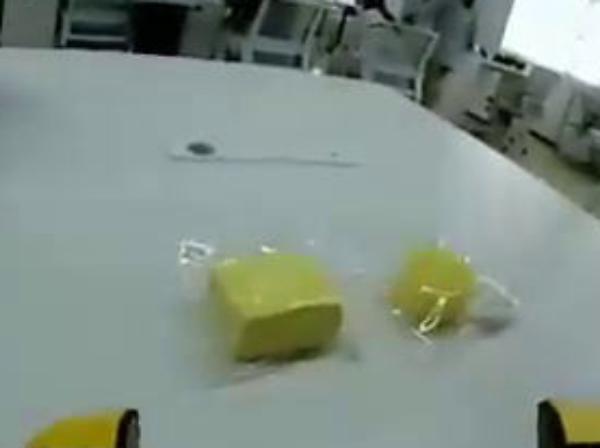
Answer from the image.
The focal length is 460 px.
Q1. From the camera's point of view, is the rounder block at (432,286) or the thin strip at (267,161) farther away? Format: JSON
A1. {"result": "thin strip"}

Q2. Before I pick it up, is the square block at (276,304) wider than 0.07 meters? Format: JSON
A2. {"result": true}

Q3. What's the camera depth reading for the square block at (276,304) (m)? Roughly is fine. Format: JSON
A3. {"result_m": 0.31}

